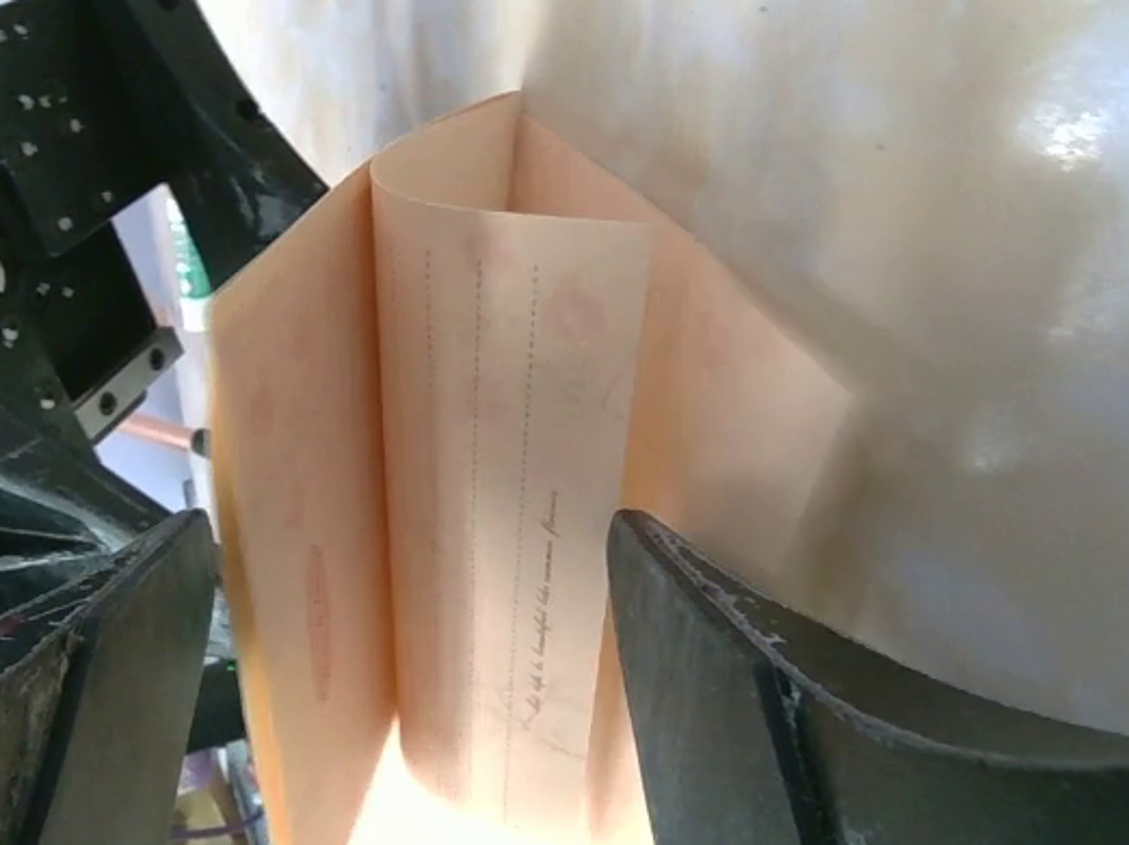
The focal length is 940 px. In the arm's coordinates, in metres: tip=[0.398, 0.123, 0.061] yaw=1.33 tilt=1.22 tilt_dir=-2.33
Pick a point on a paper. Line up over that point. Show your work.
Paper: pixel (552, 381)
Where the gripper would land: (484, 513)
Error right in the image ~ 0.008 m
Error up in the image ~ 0.025 m
Image right, in the arm's axes = (cos(yaw), sin(yaw)) = (cos(1.33), sin(1.33)) = (0.238, 0.971)
Image up, in the arm's axes = (-sin(yaw), cos(yaw)) = (-0.971, 0.238)
Move = error right * image right + error up * image up = 0.008 * (0.238, 0.971) + 0.025 * (-0.971, 0.238) = (-0.022, 0.014) m
Target = tip + move = (0.398, 0.123) + (-0.022, 0.014) = (0.376, 0.137) m
Distance to move = sqrt((-0.022)**2 + 0.014**2) = 0.026 m
Lined up before moving (within 0.02 m)? 0.026 >= 0.02, so no
